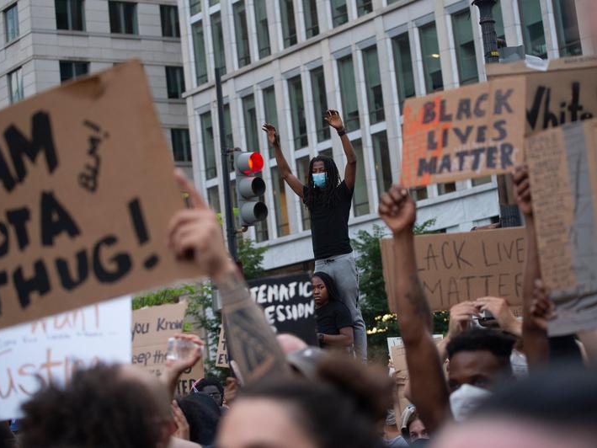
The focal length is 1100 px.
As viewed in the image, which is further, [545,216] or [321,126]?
[321,126]

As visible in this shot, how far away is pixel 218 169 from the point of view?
43.1 metres

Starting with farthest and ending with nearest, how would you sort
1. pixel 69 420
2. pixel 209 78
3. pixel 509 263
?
pixel 209 78 → pixel 509 263 → pixel 69 420

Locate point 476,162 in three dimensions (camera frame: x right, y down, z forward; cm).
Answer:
(64, -22, 398)

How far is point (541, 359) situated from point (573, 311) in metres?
0.32

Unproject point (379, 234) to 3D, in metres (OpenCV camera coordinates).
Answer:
(2.44, 0.32, 33.27)

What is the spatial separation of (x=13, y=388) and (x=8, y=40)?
48021 millimetres

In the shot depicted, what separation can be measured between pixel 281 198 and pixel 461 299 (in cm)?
3524

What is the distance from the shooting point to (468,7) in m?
34.2

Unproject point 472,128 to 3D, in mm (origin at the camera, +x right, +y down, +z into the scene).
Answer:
(643, -353, 4065)

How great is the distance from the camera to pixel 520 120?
3996 mm

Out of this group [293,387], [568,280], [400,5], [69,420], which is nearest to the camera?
[293,387]

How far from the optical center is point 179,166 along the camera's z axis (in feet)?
160

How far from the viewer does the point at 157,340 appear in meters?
5.98

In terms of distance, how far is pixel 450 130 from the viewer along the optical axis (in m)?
4.10

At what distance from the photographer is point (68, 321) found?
4.15m

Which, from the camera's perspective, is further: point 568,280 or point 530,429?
point 568,280

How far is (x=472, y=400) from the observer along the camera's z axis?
348cm

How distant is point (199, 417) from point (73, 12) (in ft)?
149

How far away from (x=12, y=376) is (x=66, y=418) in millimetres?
1221

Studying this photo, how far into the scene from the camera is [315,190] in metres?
8.34

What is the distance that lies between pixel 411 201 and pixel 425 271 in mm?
1317

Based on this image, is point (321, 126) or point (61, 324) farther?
point (321, 126)
